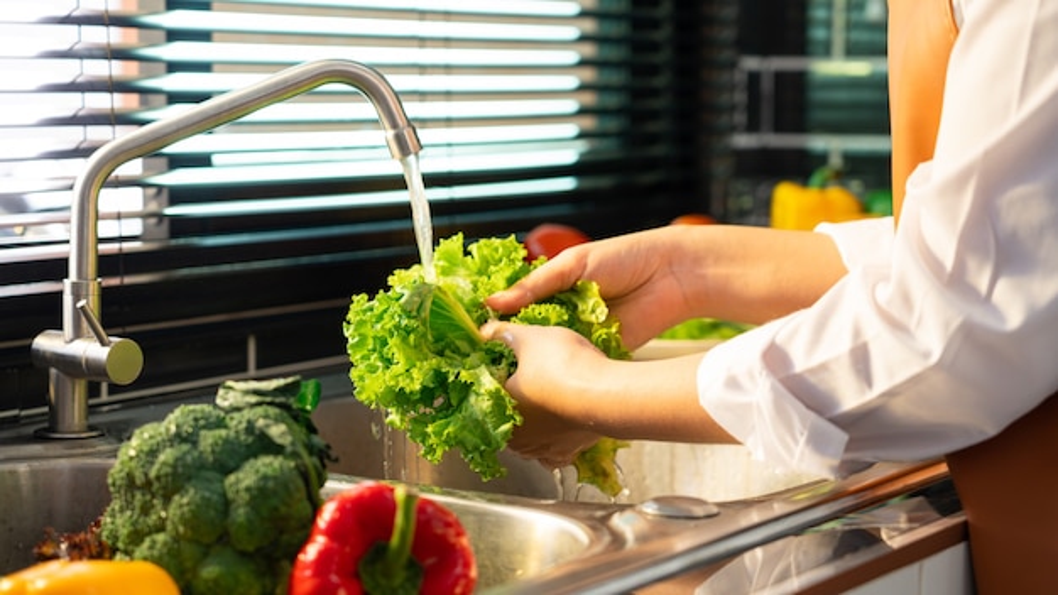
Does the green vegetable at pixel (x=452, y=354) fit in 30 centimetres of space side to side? Yes
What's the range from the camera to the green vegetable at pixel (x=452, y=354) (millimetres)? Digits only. 1903
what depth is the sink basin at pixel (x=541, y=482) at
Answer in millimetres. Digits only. 2181
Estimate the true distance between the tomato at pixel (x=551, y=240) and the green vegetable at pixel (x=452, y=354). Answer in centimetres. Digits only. 53.3
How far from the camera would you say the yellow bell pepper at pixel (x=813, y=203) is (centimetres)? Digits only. 288.1
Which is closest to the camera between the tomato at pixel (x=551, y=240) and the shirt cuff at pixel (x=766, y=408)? shirt cuff
